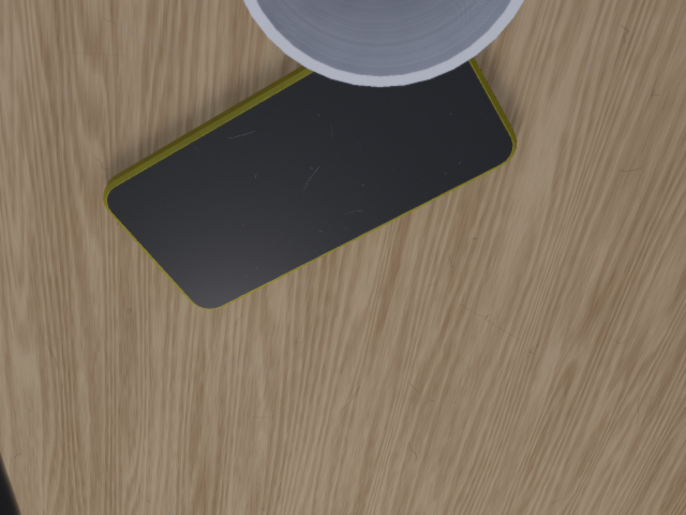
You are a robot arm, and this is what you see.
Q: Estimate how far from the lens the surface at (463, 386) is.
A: 43.6 cm.
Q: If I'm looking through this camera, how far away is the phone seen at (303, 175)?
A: 35.4 cm.
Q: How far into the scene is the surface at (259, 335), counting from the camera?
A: 41.3 cm.
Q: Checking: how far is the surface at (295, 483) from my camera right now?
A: 47.6 cm.
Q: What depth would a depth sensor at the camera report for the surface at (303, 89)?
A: 33.2 cm.
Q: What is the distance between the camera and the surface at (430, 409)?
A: 44.5 cm.
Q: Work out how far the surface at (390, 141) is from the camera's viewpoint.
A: 34.6 cm.
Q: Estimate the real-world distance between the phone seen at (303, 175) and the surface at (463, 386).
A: 14.8 cm.
